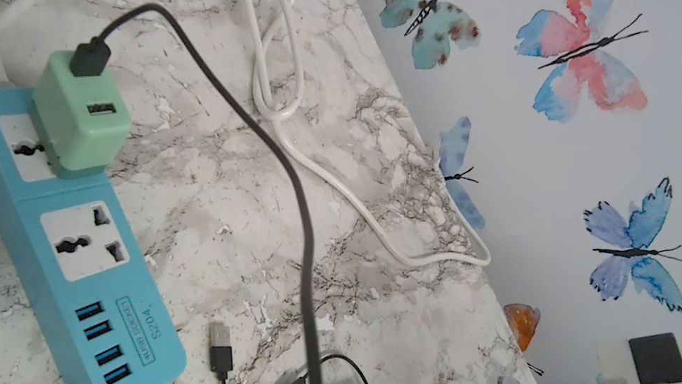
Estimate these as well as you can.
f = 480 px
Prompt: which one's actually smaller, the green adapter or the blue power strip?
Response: The green adapter

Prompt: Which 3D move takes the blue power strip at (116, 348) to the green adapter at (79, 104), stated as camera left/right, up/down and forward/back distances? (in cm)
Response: Left 0.8 cm, up 10.7 cm, back 2.1 cm

